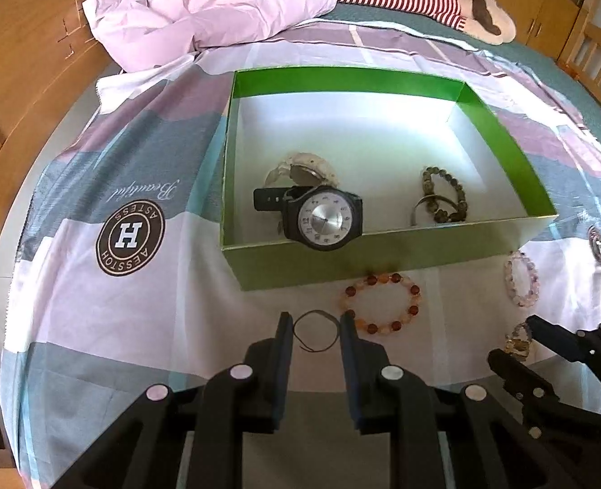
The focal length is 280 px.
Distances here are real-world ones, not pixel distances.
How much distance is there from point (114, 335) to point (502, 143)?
0.408 m

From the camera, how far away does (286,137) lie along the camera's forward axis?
28.2 centimetres

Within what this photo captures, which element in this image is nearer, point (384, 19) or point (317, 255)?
point (317, 255)

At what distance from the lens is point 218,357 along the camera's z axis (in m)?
0.180

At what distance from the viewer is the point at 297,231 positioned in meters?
0.140

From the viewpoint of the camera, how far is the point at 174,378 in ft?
0.563

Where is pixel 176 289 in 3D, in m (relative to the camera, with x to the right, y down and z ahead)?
(-0.098, 0.035, 0.203)

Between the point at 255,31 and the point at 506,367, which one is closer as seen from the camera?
the point at 506,367

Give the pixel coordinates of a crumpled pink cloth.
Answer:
(215, 3)

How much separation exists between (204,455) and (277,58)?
0.494m

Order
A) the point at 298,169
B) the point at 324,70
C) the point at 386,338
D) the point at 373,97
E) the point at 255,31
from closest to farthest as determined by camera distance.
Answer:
1. the point at 386,338
2. the point at 298,169
3. the point at 324,70
4. the point at 373,97
5. the point at 255,31

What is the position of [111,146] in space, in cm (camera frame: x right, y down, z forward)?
(-22.1, -11.3, 25.3)

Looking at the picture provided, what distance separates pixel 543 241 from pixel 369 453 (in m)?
0.290

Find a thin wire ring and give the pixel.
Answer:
[317,331]

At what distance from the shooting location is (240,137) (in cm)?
25.6

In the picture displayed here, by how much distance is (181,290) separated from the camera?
20.2 cm

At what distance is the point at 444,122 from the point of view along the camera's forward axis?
1.014 ft

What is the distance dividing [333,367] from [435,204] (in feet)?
0.572

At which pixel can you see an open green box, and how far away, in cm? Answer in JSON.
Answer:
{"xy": [360, 257], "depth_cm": 17.4}

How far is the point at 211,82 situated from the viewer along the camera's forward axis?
0.345 meters

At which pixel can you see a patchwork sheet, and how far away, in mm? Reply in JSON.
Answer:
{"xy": [103, 305], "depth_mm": 194}
